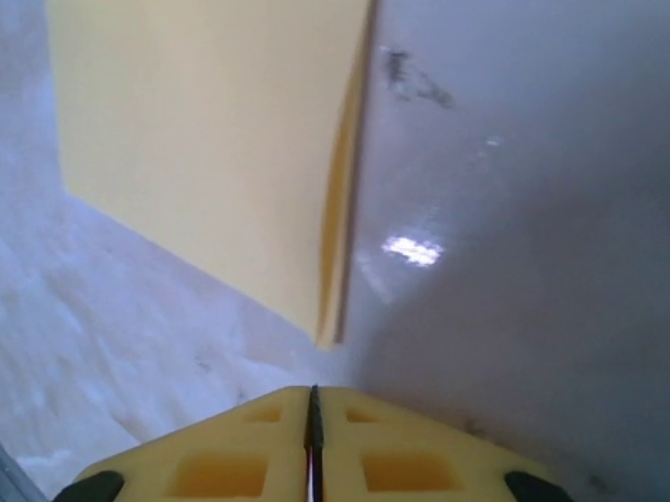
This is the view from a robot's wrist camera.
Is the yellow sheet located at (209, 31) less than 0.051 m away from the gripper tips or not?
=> no
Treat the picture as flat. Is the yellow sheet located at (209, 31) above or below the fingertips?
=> above
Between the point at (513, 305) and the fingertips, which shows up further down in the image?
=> the fingertips
